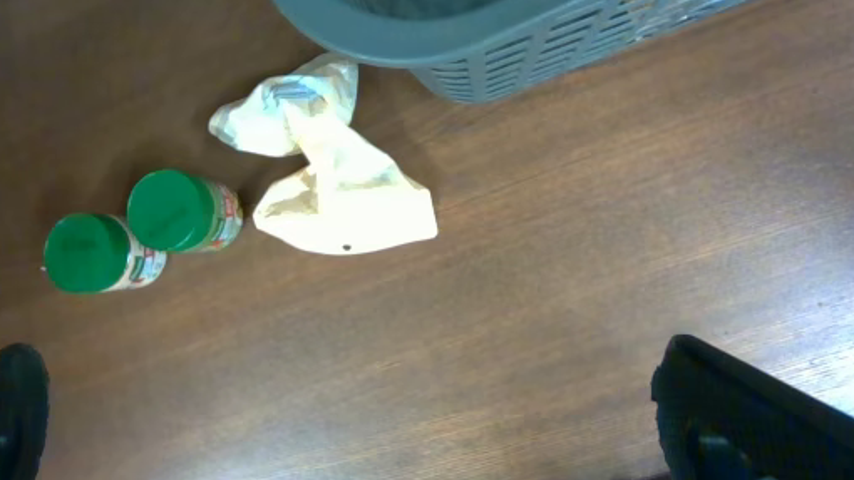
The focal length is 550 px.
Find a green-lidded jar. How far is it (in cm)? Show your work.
Pixel: (185, 214)
Endpoints: (130, 202), (241, 224)
Size in pixels = √((241 − 130)² + (224 − 202)²) = 113 px
Actual size ≈ 9.6 cm
Distance = focal length × actual size / size in pixels = 550 × 9.6 / 113 = 46.7 cm
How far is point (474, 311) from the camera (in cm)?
45.5
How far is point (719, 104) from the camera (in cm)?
43.5
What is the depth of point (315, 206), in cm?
43.8
